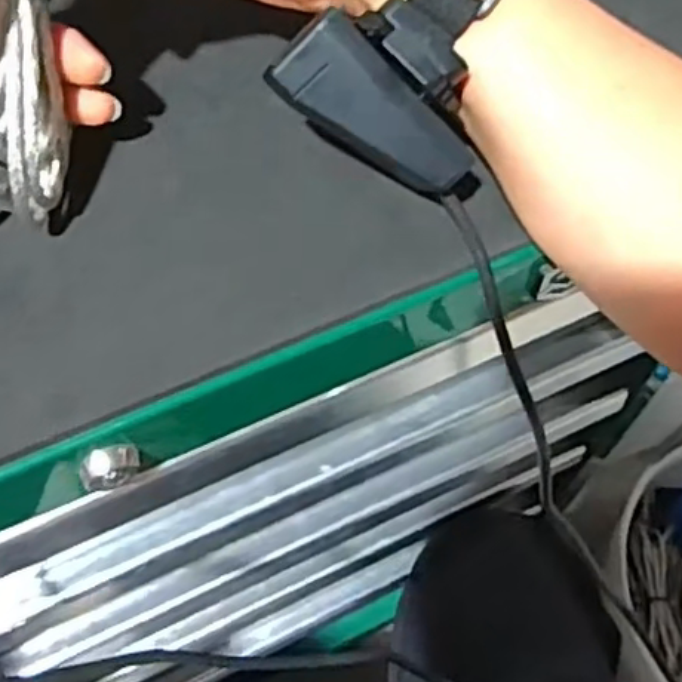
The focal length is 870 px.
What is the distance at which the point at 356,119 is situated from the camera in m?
0.272

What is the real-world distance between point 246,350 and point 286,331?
0.63 inches

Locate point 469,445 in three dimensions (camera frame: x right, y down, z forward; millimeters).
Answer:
(78, 61, 543)

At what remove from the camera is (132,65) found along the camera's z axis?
357mm

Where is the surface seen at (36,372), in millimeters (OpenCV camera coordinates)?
(-102, 9, 293)

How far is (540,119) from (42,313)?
0.597 feet

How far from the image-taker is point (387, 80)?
270 millimetres

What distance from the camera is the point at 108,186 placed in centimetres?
32.8

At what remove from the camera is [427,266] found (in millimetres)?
317

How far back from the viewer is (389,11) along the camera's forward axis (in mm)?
269

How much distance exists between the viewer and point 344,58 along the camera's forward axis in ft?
0.869

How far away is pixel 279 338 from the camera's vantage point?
1.024 ft

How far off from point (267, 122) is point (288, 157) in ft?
0.063

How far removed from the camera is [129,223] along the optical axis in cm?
32.2

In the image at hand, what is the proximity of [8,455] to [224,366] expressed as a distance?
75 mm

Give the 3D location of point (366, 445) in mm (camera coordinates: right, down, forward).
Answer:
(13, 51, 450)

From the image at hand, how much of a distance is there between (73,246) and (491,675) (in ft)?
1.305

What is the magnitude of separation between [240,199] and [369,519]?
0.293 metres
